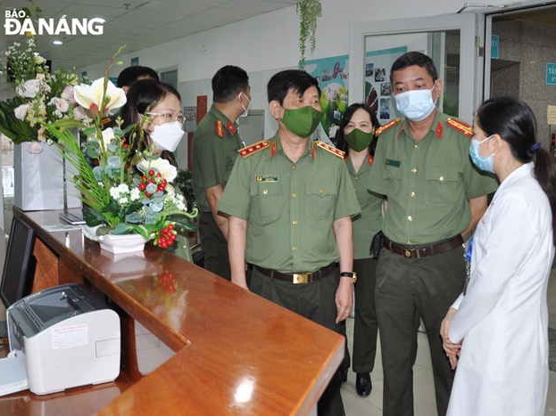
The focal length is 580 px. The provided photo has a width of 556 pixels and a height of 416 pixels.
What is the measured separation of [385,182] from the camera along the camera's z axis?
2.68m

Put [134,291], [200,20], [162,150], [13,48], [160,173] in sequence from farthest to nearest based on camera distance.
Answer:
[200,20] > [13,48] > [162,150] > [160,173] > [134,291]

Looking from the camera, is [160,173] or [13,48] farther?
[13,48]

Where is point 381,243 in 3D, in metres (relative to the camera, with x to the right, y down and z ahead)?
(0.47, 0.16, 2.65)

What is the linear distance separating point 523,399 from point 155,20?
272 inches

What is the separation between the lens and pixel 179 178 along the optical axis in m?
6.24

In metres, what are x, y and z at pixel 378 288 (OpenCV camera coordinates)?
(0.44, 0.35, 2.52)

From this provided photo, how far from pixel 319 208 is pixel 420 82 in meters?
0.69

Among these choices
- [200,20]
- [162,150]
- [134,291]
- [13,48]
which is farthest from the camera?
[200,20]

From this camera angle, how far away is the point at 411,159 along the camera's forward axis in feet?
8.30

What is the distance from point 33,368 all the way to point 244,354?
0.72 metres

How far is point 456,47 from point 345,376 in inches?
98.1

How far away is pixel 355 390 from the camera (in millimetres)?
3263

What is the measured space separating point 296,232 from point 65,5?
18.9 ft

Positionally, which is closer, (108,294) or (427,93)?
(108,294)

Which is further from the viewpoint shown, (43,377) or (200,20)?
(200,20)

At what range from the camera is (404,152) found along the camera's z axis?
8.46 ft

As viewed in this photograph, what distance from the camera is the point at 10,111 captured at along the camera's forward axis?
2.76 meters

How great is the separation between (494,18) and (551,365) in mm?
3009

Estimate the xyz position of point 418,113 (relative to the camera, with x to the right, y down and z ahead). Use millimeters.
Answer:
(593, -400, 2456)

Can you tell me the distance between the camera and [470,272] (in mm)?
2006

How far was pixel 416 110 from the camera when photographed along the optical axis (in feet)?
8.03

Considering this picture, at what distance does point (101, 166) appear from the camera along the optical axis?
6.26 ft
